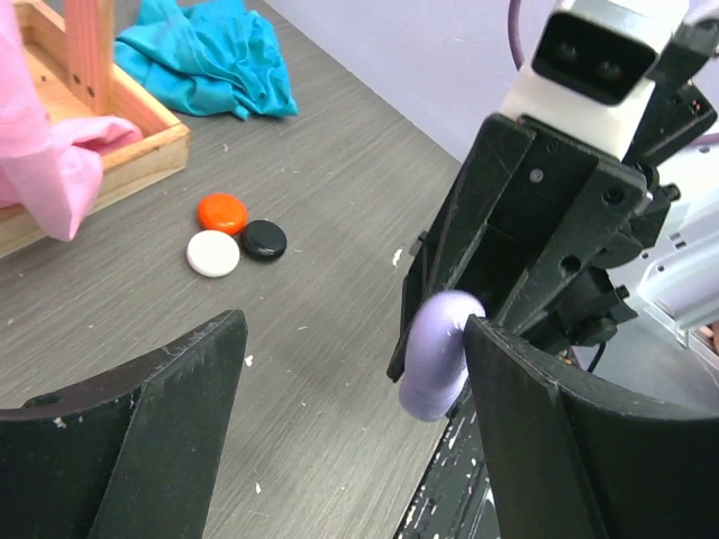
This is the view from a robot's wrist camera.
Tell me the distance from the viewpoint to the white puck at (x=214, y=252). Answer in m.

0.423 m

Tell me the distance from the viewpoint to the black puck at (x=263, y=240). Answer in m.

0.454 m

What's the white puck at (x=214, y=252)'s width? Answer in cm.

4.9 cm

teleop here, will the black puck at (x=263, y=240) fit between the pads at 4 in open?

yes

